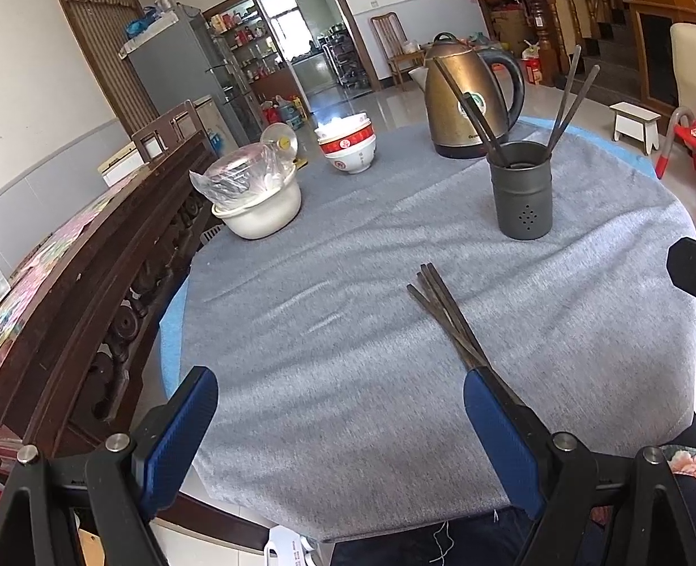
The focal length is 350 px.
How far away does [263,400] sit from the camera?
353 millimetres

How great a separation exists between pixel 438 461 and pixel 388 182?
1.647 ft

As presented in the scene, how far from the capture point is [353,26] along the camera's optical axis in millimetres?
3635

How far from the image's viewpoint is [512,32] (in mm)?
3356

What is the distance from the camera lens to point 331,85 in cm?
455.4

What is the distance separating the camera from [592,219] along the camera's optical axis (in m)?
0.368

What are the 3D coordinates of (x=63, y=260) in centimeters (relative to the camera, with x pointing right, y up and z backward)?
(-45.7, 3.5, -42.0)

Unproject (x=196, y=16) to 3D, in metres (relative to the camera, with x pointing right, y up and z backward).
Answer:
(-1.387, 2.476, -2.296)

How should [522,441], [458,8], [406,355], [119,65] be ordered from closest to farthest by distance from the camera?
[522,441] < [406,355] < [119,65] < [458,8]

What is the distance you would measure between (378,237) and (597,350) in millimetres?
332

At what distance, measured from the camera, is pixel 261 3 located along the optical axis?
3.336 m

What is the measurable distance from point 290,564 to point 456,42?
3.357ft

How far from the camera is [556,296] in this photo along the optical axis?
314 mm

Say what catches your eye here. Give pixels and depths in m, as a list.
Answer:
- red-and-white bowl [346, 141]: 0.640 m
- bronze kettle [446, 112]: 0.555 m
- plastic-wrapped lid [257, 197]: 0.575 m
- carved wooden bench [101, 296]: 0.437 m

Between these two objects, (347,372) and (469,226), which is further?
(469,226)

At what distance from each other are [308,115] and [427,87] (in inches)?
163.64

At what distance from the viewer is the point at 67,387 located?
323 mm

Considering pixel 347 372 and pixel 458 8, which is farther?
pixel 458 8
